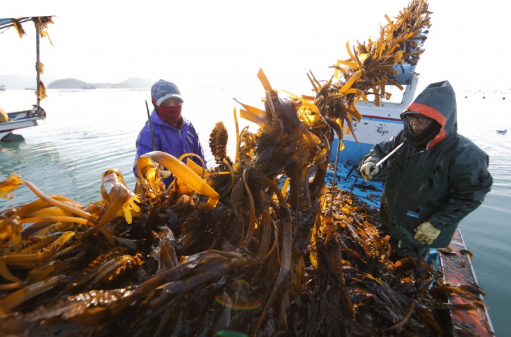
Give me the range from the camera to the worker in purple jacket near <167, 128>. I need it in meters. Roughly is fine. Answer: 1.91 m.
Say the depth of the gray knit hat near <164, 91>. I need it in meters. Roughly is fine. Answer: 1.81 m.
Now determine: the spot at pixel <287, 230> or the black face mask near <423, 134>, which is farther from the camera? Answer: The black face mask near <423, 134>.
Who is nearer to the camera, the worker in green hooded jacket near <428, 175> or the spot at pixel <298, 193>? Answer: The spot at pixel <298, 193>.
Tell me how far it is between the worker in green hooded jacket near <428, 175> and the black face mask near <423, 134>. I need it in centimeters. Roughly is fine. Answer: 25 cm.
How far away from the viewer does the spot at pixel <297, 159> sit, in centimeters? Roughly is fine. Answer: 88 cm.
